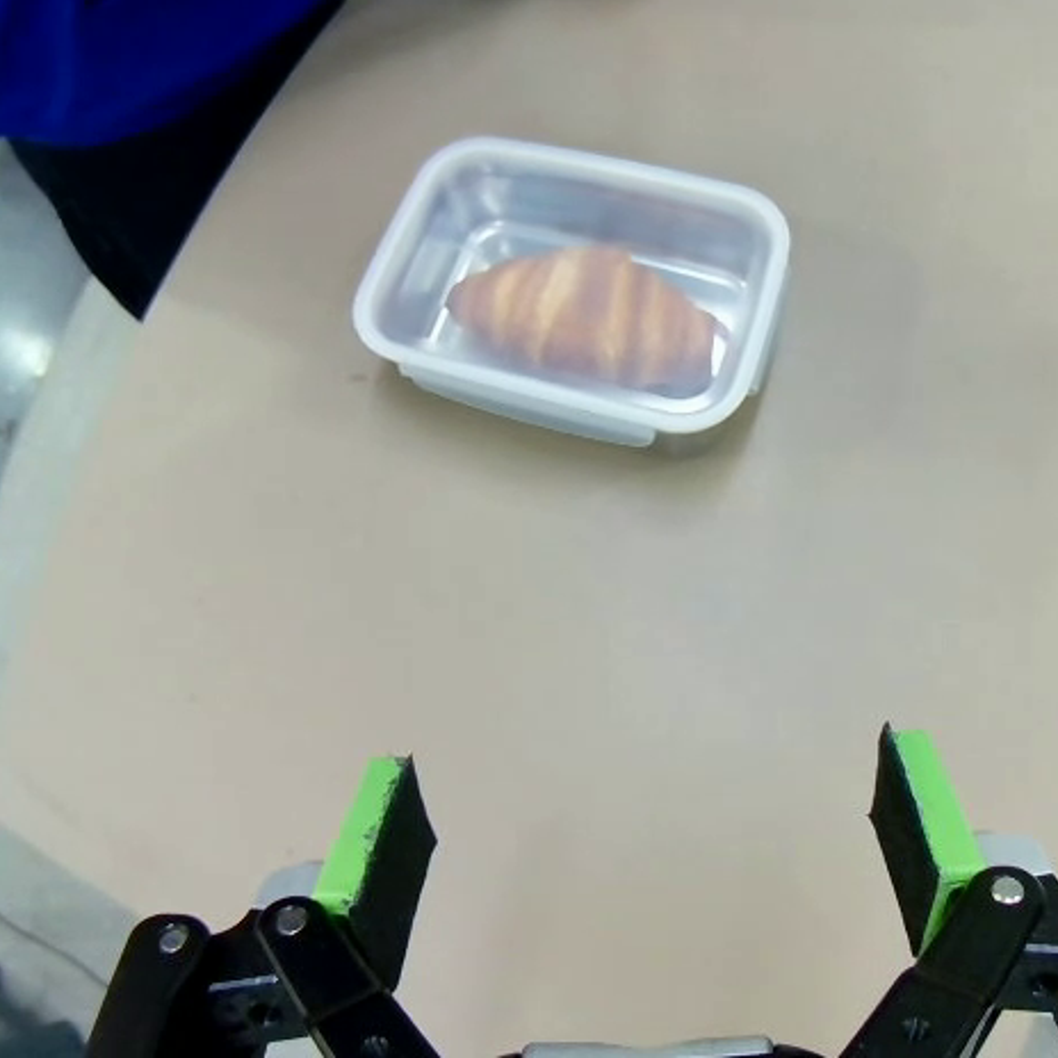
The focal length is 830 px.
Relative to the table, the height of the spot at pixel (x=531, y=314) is 35 mm.
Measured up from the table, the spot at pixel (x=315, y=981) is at 294 mm.
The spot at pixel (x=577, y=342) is 34 mm above the table.
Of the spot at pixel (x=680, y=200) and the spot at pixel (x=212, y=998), the spot at pixel (x=212, y=998) is higher.
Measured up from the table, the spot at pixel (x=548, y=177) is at 45 mm.
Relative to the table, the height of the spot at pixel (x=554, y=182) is 42 mm.
